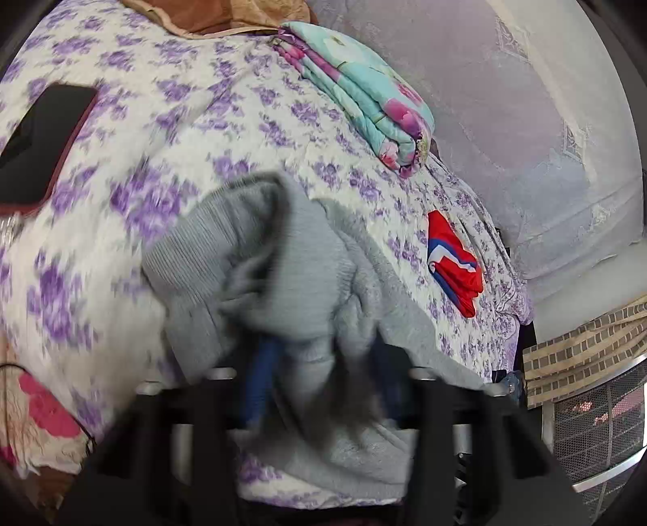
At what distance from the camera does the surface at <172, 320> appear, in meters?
0.121 meters

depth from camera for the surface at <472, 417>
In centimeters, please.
5.9 centimeters

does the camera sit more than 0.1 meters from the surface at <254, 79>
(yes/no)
yes

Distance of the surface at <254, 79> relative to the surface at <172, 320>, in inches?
13.2 inches

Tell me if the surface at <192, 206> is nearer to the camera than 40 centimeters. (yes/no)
yes

